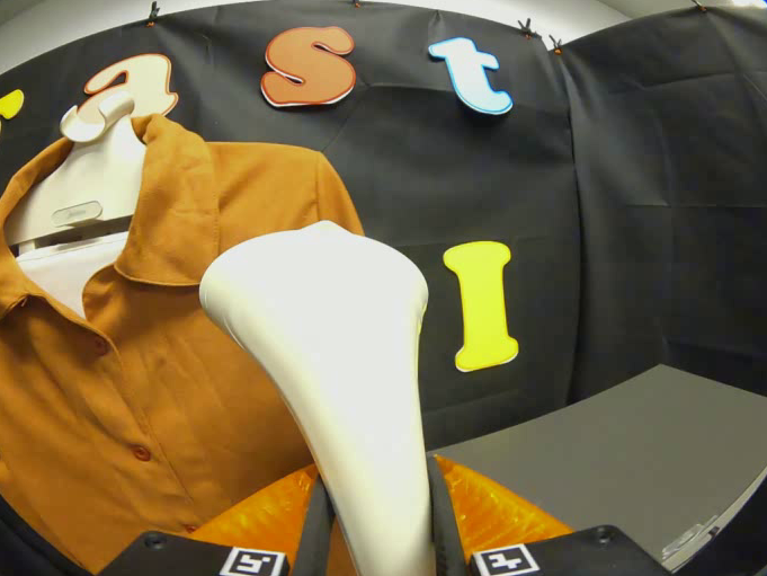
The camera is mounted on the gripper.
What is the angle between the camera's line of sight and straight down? 79 deg.
